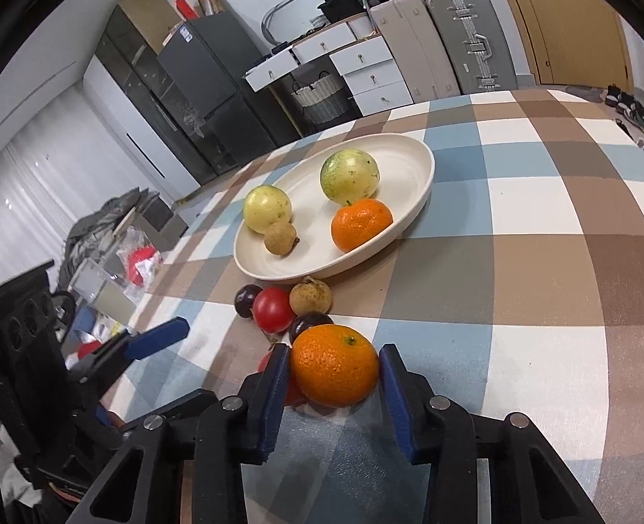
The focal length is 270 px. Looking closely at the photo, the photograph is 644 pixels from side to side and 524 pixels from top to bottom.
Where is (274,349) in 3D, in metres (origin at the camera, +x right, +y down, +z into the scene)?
(-0.021, 0.037, 0.112)

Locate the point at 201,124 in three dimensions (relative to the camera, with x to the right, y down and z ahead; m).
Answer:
(-1.121, -1.286, 2.126)

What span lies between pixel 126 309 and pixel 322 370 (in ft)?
2.407

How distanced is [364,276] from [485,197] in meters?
0.109

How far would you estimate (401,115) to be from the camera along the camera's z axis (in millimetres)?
352

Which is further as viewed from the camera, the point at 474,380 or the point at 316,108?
the point at 316,108

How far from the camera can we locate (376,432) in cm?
11.0

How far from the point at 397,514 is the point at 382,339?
9.4cm

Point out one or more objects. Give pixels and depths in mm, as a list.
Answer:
- fridge (201, 109): 1877 mm
- loose orange (334, 365): 105 mm

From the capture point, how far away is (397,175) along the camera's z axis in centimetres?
23.5

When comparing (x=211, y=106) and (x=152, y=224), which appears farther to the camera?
(x=211, y=106)

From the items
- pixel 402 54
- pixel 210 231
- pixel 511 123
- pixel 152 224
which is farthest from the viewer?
pixel 152 224

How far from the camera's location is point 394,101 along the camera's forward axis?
141.3 cm

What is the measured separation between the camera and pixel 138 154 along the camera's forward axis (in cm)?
263.3

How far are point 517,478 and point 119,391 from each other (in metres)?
0.409

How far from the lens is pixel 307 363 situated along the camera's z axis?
0.361 feet

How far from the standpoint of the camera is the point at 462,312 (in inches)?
5.08

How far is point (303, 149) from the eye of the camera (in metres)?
0.445
